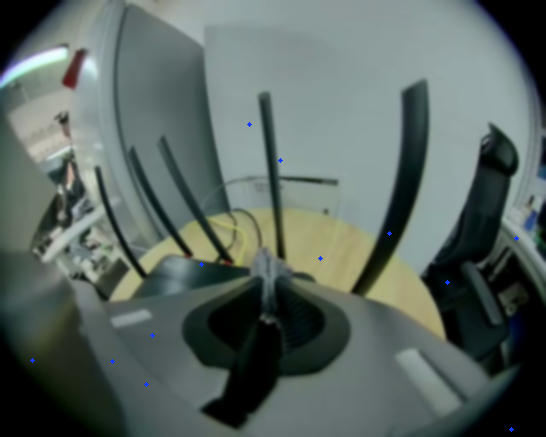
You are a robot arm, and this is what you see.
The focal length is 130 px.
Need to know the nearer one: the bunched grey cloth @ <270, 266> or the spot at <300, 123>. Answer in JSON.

{"answer": "bunched grey cloth @ <270, 266>"}

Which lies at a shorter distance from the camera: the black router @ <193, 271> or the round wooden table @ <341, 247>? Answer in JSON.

{"answer": "black router"}

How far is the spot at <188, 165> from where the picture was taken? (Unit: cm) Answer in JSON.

{"answer_cm": 42.9}

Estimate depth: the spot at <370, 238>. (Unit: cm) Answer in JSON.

{"answer_cm": 23.8}

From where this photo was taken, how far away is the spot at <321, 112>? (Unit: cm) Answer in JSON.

{"answer_cm": 24.8}

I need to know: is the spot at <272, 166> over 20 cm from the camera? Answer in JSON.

{"answer": false}

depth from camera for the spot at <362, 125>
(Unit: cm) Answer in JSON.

{"answer_cm": 22.9}

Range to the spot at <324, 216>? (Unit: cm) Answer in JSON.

{"answer_cm": 33.0}

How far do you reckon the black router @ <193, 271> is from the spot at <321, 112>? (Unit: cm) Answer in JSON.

{"answer_cm": 40.8}

